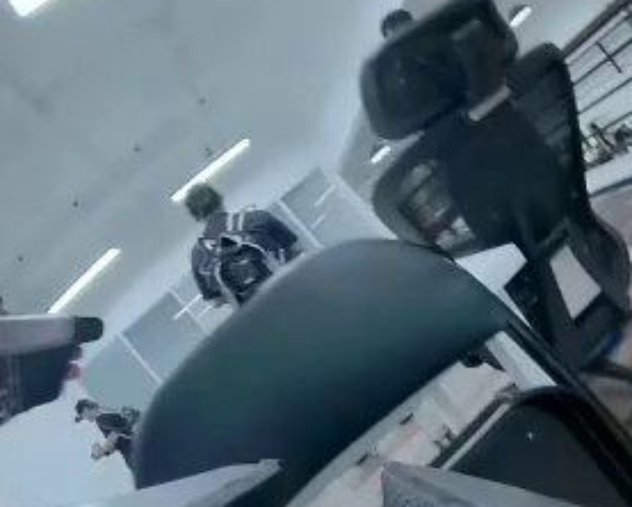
The distance from the camera to the point at x=434, y=92 is 0.53 m.
Looking through the camera, the point at x=519, y=78 is about 0.54 m away.
From the viewpoint of this photo, the point at x=621, y=302 is 0.63 m away.
Relative to the camera, the point at x=614, y=256 sits at a depth of 0.69 m.
Relative to the camera, the point at x=475, y=147 sits at a depth of 0.58 m.
From where the picture was taken, the point at x=450, y=211 is about 0.64 m away.
Measured from the camera, the point at x=512, y=211 is 0.65 m away.
